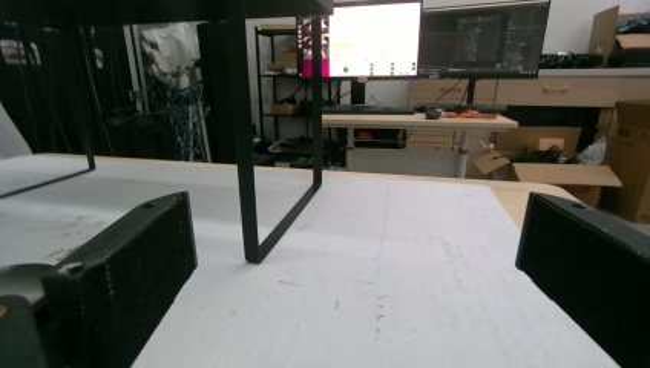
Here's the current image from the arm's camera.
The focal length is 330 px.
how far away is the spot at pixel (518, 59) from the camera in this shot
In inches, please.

57 inches

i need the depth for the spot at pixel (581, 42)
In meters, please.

2.54 meters

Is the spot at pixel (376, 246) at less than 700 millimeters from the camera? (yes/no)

yes

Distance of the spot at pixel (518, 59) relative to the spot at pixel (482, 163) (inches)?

29 inches

